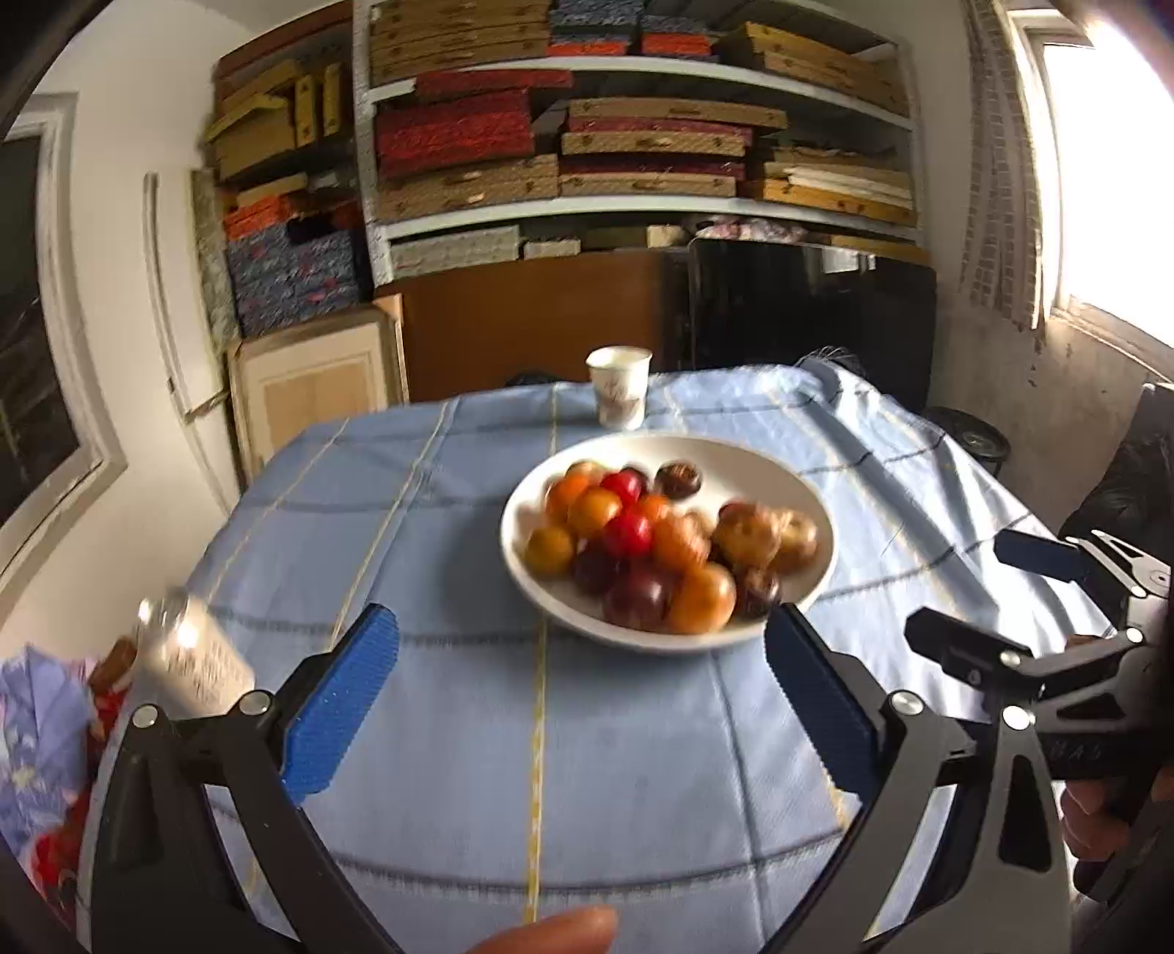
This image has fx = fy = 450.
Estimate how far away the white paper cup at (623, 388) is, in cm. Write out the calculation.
Real size ≈ 6.6 cm
Edge pixels: (591, 385), (647, 391)
Size in the image = √((647 - 591)² + (391 - 385)²) = 56 px
Distance = focal length × real size / size in the image = 450 × 6.6 / 56 = 53.0 cm
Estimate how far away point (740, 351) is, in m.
1.249
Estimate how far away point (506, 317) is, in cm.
125.5
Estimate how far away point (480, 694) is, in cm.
25.1
